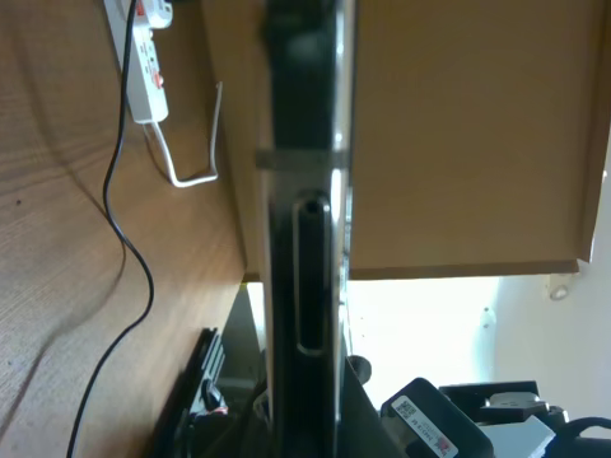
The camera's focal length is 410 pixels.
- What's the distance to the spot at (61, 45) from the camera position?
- About 37.5 centimetres
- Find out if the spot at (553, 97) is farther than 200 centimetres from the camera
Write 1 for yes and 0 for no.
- 0
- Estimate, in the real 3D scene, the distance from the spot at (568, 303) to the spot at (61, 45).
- About 301.3 centimetres
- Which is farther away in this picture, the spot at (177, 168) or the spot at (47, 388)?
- The spot at (177, 168)
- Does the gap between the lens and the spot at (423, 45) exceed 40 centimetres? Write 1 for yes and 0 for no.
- 1
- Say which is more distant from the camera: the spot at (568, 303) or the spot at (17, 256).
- The spot at (568, 303)
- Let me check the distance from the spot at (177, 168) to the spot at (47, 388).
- About 36.4 centimetres
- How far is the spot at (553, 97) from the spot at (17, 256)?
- About 87.3 centimetres
